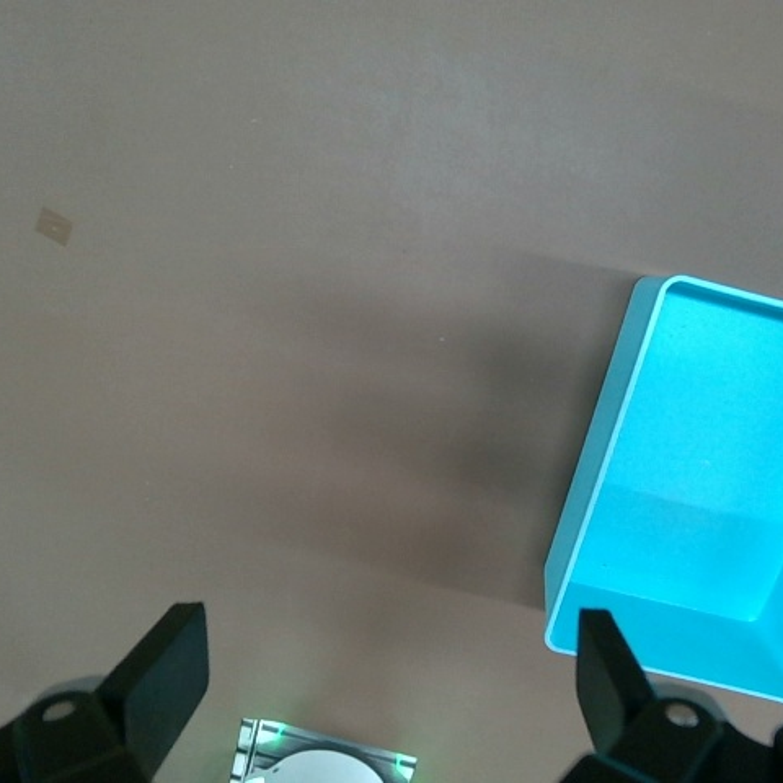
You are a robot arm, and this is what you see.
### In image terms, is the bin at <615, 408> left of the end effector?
no

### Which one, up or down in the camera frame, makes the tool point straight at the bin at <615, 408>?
up

